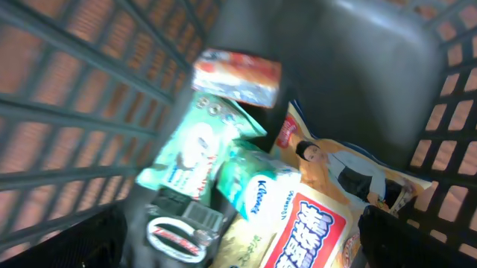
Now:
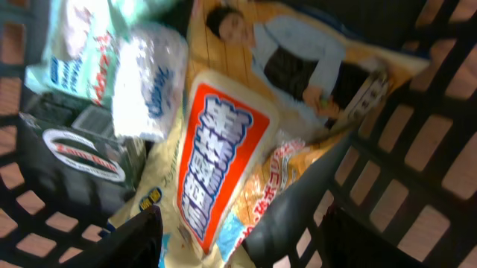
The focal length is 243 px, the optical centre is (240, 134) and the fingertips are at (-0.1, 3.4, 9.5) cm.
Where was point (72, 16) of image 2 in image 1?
[195, 143]
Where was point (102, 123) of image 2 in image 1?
[201, 215]
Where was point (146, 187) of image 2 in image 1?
[225, 265]
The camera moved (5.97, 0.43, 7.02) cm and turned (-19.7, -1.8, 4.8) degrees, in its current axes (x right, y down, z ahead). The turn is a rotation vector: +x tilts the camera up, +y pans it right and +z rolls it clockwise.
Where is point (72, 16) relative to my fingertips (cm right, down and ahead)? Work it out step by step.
Match in image 1: (195, 143)
Lens distortion: small
With the camera's turn undone = (195, 143) rotated by (19.7, 1.8, -4.8) degrees = (198, 61)
Disparity in x = 198 − 72 = 126 px
Pixels from centre = 198 − 240 = -42 px
Depth = (focal length × move right − pixels from centre × move ahead) ÷ disparity = (243 × 5.97 − (-42) × 7.02) ÷ 126 = (1450.71 − (-294.84)) ÷ 126 = 1745.55 ÷ 126 = 13.9 cm
Right of the camera ≈ -9.8 cm
Down from the camera ≈ -6.8 cm
From the fingertips = (right, down, depth) − fingertips = (-9.8, -6.8, 13.9) − (-0.1, 3.4, 9.5) = (-9.7, -10.2, 4.4) cm
Would the fingertips close on that exact spot? no
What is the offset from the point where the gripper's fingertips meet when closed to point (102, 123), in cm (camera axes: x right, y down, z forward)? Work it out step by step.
Match in image 1: (201, 215)
Lens distortion: small
With the camera's turn undone = (201, 215) rotated by (19.7, 1.8, -4.8) degrees = (214, 131)
Disparity in x = 214 − 102 = 112 px
Pixels from centre = 214 − 240 = -26 px
Depth = (focal length × move right − pixels from centre × move ahead) ÷ disparity = (243 × 5.97 − (-26) × 7.02) ÷ 112 = (1450.71 − (-182.52)) ÷ 112 = 1633.23 ÷ 112 = 14.6 cm
Right of the camera = (x − centre x) × depth ÷ focal length = (102 − 240) × 14.6 ÷ 243 = -8.3 cm
Down from the camera = (y − centre y) × depth ÷ focal length = (123 − 134) × 14.6 ÷ 243 = -0.7 cm
From the fingertips = (right, down, depth) − fingertips = (-8.3, -0.7, 14.6) − (-0.1, 3.4, 9.5) = (-8.2, -4.1, 5.1) cm
Would the fingertips close on that exact spot? no
